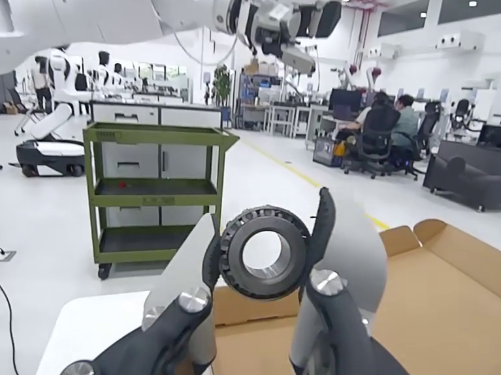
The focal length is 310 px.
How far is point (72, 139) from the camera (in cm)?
335.2
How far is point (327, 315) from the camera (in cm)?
7.9
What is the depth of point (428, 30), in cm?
596.5
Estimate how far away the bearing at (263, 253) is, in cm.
11.7
